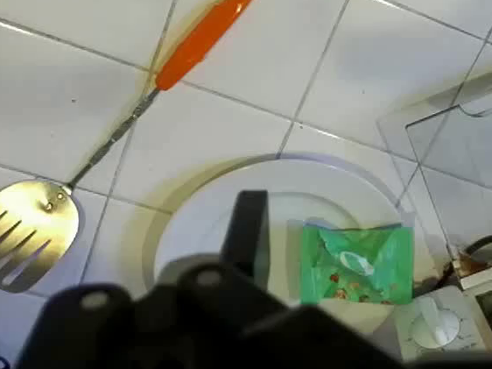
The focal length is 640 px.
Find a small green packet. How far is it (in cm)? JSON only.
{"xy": [357, 261], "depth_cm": 53.2}
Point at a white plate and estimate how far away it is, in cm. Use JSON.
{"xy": [322, 195], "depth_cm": 51.1}
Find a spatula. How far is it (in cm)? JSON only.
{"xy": [11, 239], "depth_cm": 51.0}
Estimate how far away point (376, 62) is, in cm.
48.3
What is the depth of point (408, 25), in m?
0.473
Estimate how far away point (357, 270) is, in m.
0.535
